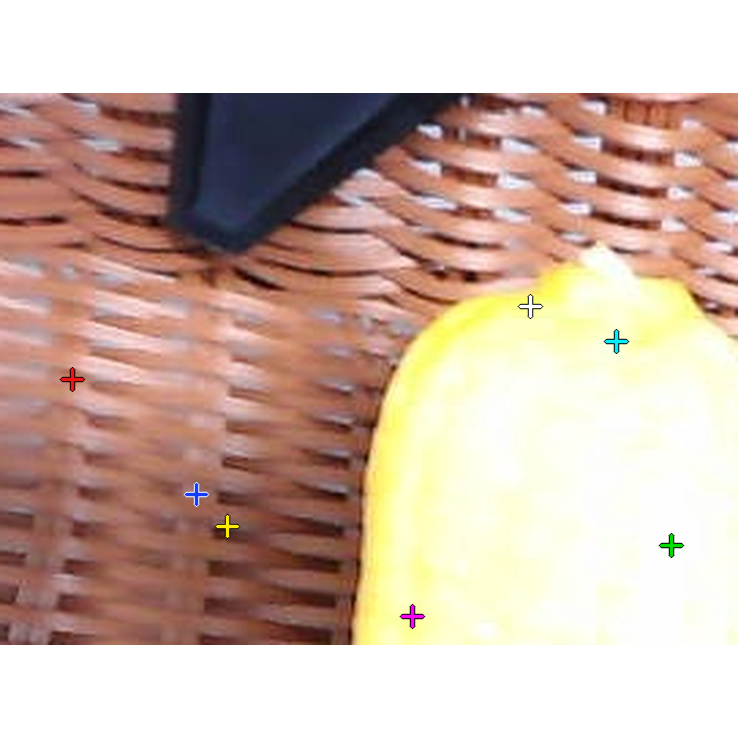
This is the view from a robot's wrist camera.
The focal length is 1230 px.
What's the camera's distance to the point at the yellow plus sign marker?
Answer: Looks like 0.195 meters.
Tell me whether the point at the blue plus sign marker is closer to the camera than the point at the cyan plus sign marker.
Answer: No
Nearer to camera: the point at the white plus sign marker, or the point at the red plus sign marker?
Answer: It's the point at the white plus sign marker.
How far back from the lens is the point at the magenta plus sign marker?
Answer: Estimated at 0.136 meters.
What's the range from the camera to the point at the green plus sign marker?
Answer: Roughly 0.131 meters.
